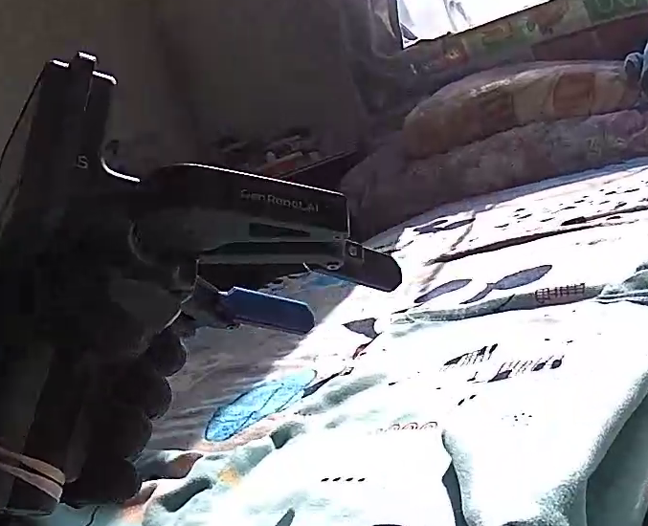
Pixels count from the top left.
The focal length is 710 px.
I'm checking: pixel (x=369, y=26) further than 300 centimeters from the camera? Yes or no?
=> no
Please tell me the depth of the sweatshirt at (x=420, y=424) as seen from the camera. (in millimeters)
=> It's roughly 370 millimeters from the lens.
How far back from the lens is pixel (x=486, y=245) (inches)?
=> The camera is 33 inches from pixel (x=486, y=245).
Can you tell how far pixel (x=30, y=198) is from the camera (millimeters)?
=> The depth is 253 millimeters.
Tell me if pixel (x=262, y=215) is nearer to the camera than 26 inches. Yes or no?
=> yes
